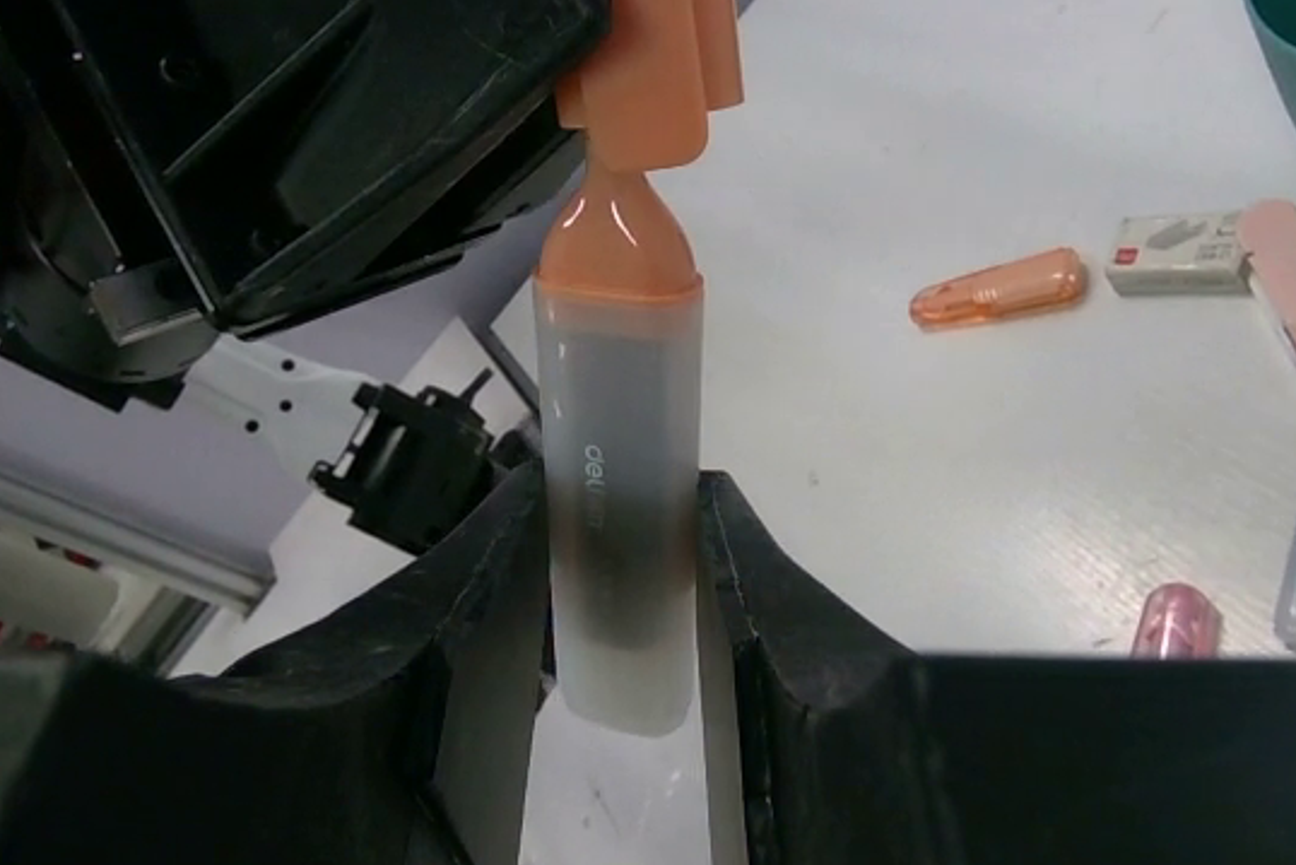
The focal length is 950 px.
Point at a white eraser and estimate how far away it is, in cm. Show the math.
Position in the image: (1164, 254)
Edge pixels: (1175, 216), (1177, 293)
Size in pixels = √((1177 - 1175)² + (293 - 216)²) = 77 px
Physical size ≈ 3.3 cm
Depth = focal length · physical size / size in pixels = 950 · 3.3 / 77 = 40.7 cm
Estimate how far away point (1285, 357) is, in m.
0.354
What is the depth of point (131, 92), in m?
0.143
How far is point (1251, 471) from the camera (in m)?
0.342
